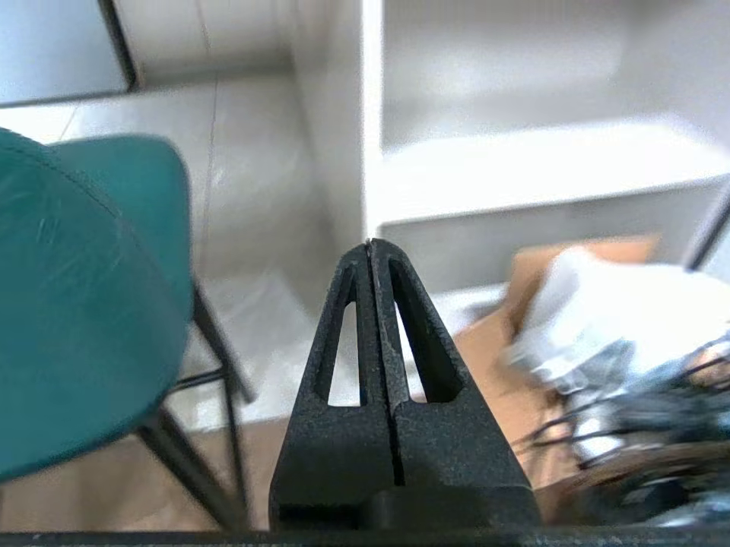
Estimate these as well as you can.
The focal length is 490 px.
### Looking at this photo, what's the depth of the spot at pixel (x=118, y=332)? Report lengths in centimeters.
30.3 cm

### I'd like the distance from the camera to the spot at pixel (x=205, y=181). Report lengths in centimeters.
159.4 cm

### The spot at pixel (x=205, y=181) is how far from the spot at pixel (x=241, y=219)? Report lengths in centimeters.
26.9 cm

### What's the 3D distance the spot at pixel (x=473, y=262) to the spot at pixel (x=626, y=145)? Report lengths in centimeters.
39.2 cm

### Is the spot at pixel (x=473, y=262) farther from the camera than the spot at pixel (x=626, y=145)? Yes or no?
Yes

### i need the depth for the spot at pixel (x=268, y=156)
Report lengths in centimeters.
168.8 cm

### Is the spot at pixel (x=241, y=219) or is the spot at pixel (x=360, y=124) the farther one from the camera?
The spot at pixel (x=241, y=219)

